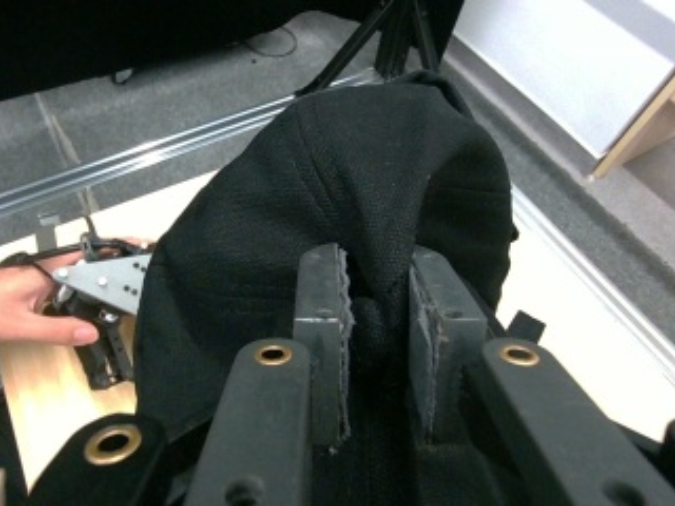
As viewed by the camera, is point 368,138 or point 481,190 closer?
point 368,138

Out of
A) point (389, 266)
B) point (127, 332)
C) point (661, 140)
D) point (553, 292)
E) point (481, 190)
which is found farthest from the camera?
point (661, 140)

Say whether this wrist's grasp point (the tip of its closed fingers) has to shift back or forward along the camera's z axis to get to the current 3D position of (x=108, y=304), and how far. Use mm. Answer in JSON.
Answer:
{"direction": "forward", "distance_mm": 240}

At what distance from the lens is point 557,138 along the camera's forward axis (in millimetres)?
1557

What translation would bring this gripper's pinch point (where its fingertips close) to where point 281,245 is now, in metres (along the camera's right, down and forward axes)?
(-0.022, -0.008, 0.013)

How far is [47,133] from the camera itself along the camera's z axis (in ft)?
4.463

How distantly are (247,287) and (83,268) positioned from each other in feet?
0.857

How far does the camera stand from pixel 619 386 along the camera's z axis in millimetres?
492

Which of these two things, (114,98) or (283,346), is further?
(114,98)

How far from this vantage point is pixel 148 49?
1.424 metres

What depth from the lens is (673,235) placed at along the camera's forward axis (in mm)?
1430

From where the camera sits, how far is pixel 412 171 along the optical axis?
120mm

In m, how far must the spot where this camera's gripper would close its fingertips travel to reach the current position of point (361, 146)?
0.038

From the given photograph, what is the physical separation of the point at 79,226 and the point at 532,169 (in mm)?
1390

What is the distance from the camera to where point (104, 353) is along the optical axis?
15.24 inches

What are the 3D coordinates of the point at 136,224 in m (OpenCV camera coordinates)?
(-0.238, -0.034, 0.535)

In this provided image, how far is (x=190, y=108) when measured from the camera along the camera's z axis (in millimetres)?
1487

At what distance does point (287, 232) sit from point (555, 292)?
0.504 metres

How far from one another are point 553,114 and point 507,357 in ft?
5.529

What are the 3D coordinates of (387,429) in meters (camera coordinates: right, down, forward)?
(0.010, 0.037, 0.096)

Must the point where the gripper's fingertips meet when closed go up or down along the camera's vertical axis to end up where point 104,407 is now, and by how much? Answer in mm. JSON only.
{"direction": "down", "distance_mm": 139}

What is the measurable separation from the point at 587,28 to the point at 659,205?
0.613m

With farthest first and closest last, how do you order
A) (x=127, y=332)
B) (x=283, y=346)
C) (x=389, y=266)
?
(x=127, y=332)
(x=389, y=266)
(x=283, y=346)

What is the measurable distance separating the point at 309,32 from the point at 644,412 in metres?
1.710

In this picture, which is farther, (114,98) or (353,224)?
(114,98)

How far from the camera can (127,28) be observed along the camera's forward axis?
133.3cm

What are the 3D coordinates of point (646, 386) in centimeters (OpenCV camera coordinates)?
(33.2, 14.4, 49.6)
